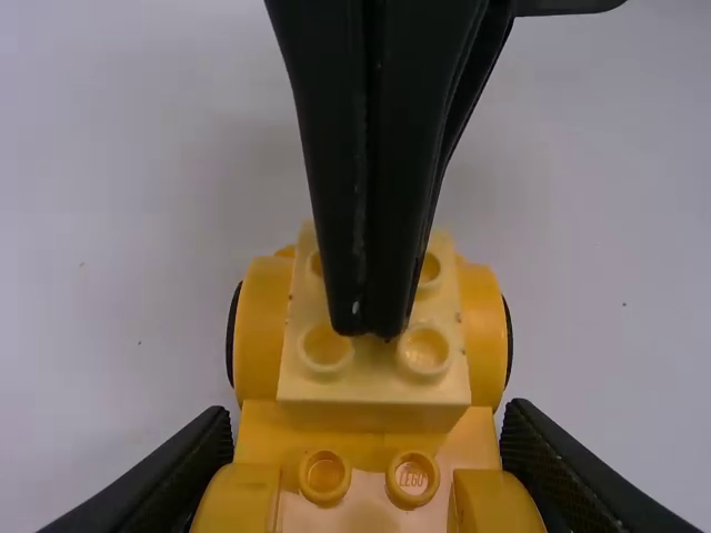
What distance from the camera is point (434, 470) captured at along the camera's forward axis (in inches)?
3.07

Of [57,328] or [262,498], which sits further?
[57,328]

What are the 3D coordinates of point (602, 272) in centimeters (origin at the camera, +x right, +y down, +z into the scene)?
(7.6, 0.1, 13.8)

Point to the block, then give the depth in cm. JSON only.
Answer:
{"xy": [372, 389], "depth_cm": 7.4}

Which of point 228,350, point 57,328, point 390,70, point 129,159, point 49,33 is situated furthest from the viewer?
point 49,33

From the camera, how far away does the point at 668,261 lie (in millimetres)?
142

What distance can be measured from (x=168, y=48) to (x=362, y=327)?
0.662ft

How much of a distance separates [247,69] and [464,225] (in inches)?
5.00

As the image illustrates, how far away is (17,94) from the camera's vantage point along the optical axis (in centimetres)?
17.8

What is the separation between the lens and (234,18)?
8.83 inches

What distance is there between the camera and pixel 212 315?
12.2 cm

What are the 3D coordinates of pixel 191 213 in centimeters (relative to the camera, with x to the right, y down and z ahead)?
(-5.8, -1.9, 14.4)

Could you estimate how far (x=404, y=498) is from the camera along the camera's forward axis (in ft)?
0.249

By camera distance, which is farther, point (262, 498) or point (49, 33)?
point (49, 33)

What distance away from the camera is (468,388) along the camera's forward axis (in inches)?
2.92

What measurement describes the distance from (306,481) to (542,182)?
13.4 centimetres

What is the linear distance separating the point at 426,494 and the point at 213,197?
116 mm

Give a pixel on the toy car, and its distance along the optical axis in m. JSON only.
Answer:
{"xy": [263, 344], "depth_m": 0.087}

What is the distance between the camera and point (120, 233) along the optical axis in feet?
0.453
